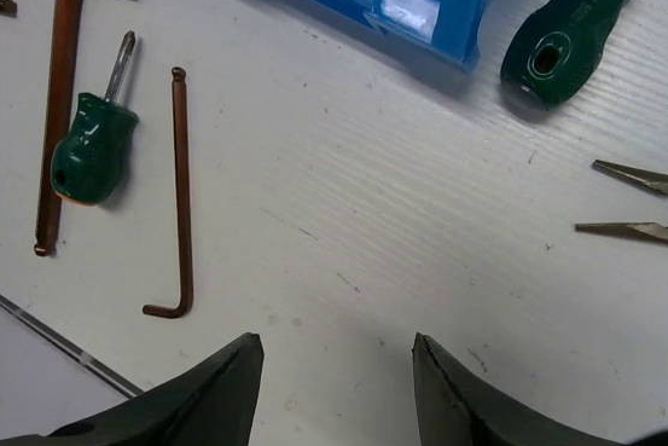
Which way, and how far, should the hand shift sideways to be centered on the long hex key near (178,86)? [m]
Roughly 0.09 metres left.
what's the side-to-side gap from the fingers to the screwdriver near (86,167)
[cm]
I'd say 14 centimetres left.
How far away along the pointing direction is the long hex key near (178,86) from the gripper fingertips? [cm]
It's 17 centimetres.
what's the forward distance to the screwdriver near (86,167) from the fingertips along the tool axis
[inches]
Still 5 inches.
